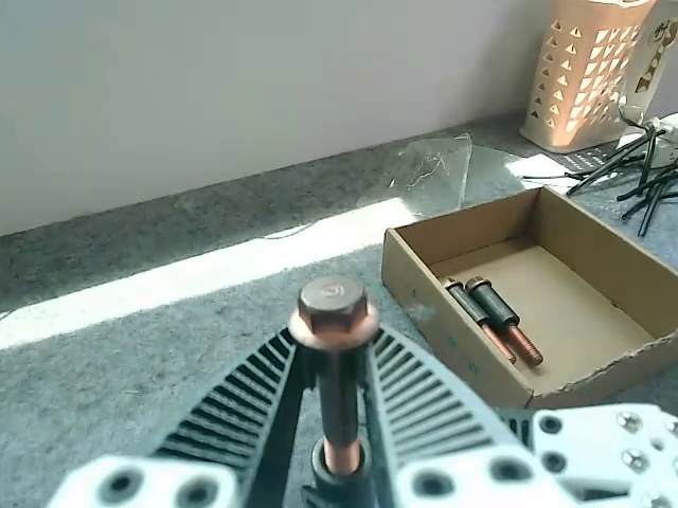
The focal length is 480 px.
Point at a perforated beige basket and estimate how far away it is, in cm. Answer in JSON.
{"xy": [591, 36], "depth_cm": 46.2}
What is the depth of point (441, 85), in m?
0.554
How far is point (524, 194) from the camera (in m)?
0.386
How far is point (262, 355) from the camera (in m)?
0.110
